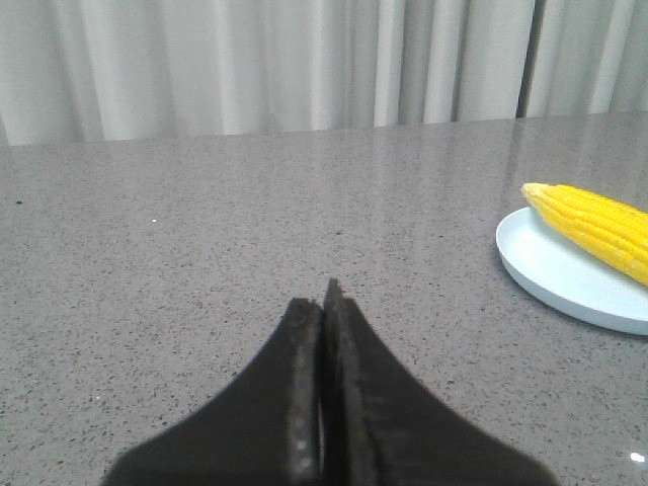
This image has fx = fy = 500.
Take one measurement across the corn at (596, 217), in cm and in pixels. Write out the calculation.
Actual span ≈ 5.0 cm
Opposite edges: (579, 245), (608, 198)
Apparent span = √((608 - 579)² + (245 - 198)²) = 55 px
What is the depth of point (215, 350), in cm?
33.6
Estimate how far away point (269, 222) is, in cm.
50.4
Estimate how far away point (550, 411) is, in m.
0.29
